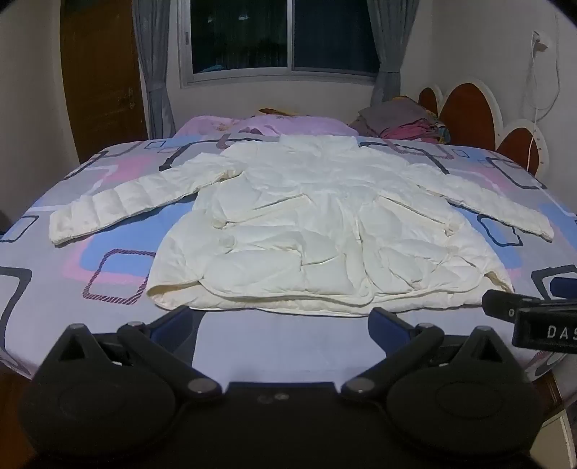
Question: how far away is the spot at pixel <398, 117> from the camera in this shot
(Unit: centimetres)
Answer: Around 161.1 centimetres.

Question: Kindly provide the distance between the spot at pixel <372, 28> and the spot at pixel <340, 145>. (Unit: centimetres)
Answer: Roughly 180.4 centimetres.

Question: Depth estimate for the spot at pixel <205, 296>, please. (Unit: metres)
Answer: Looks like 0.310 metres.

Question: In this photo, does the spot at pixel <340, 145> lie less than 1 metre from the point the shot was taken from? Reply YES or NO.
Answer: YES

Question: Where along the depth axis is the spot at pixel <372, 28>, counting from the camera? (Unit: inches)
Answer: Roughly 61.7 inches from the viewpoint.

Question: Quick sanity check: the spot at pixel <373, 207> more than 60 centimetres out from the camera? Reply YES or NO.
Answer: NO

